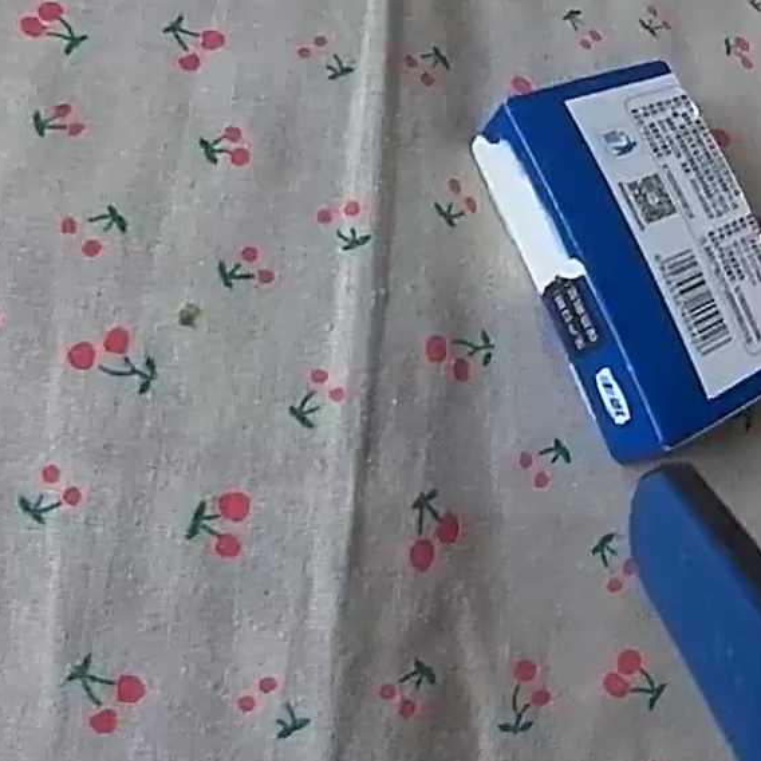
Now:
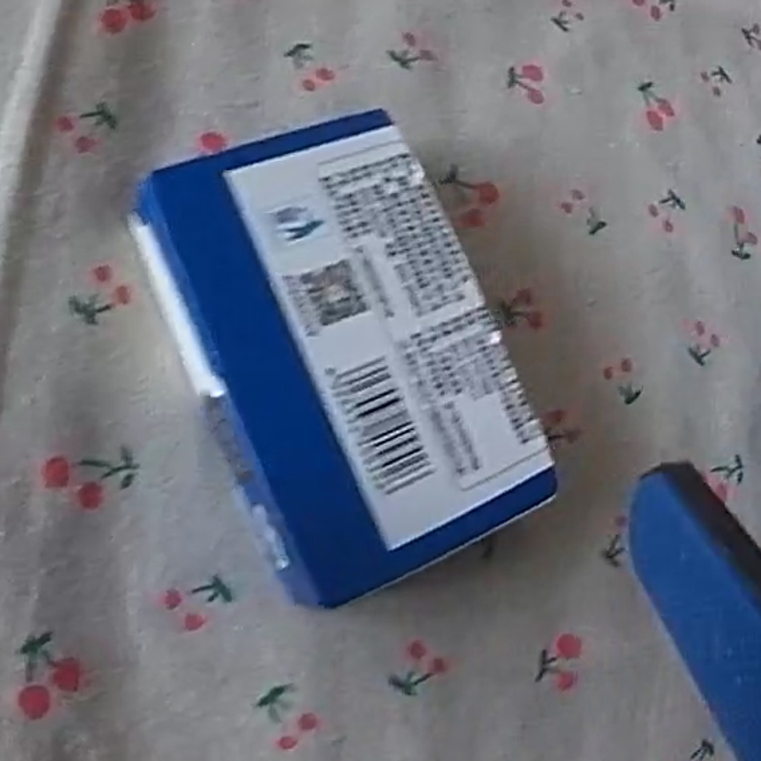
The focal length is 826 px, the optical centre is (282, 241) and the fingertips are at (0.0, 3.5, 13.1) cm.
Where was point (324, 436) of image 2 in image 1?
[658, 307]
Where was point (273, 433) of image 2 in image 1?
[621, 305]
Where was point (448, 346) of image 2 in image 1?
[731, 243]
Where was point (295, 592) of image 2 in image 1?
[626, 446]
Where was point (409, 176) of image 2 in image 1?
[689, 112]
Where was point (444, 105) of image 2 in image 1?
[683, 66]
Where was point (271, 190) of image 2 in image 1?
[599, 117]
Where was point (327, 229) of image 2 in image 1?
[641, 149]
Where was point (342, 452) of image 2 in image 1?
[672, 320]
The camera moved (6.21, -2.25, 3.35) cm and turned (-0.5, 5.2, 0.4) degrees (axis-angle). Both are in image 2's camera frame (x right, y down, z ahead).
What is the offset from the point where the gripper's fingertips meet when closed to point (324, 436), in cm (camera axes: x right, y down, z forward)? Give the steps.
In image 1: (658, 307)
Lens distortion: too large to triangulate
Depth by eye ≈ 14.8 cm
Right of the camera = (x − centre x) × depth ÷ focal length = (324 − 282) × 14.8 ÷ 826 = 0.8 cm
Down from the camera = (y − centre y) × depth ÷ focal length = (436 − 241) × 14.8 ÷ 826 = 3.5 cm
Offset = (right, down, depth) − fingertips = (0.8, 3.5, 14.8) − (0.0, 3.5, 13.1) = (0.8, 0.0, 1.7) cm
Is that point where the fingertips would close? no
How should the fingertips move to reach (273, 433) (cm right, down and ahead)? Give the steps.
In image 1: (621, 305)
Lens distortion: too large to triangulate
Depth by eye ≈ 14.6 cm
Right of the camera = (x − centre x) × depth ÷ focal length = (273 − 282) × 14.6 ÷ 826 = -0.2 cm
Down from the camera = (y − centre y) × depth ÷ focal length = (433 − 241) × 14.6 ÷ 826 = 3.4 cm
Offset = (right, down, depth) − fingertips = (-0.2, 3.4, 14.6) − (0.0, 3.5, 13.1) = (-0.2, -0.1, 1.5) cm
Is that point where the fingertips would close? maybe
